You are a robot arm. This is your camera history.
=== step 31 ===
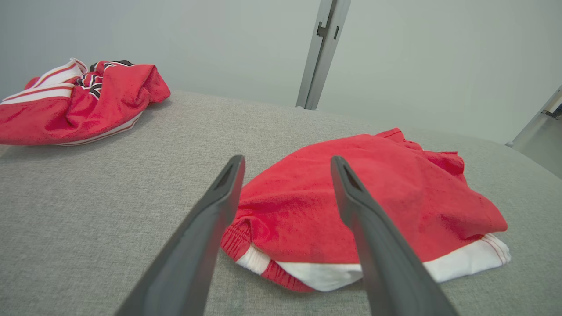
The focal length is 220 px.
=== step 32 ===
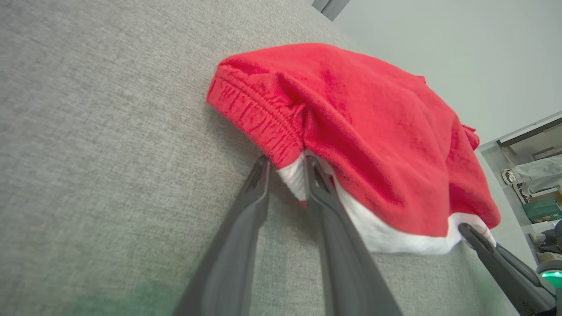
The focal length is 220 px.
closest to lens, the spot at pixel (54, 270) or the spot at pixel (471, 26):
the spot at pixel (54, 270)
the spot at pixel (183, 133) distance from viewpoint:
10.4 centimetres
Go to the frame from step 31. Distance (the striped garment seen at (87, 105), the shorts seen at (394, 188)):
33.9 centimetres
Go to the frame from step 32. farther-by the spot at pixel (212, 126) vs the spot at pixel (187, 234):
2.5 centimetres
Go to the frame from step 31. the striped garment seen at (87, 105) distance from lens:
24.1 centimetres
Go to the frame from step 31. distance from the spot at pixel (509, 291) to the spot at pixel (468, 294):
5.2 centimetres
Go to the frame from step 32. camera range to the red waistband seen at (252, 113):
10.1 centimetres
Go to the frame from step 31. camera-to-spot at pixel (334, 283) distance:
13.7 centimetres
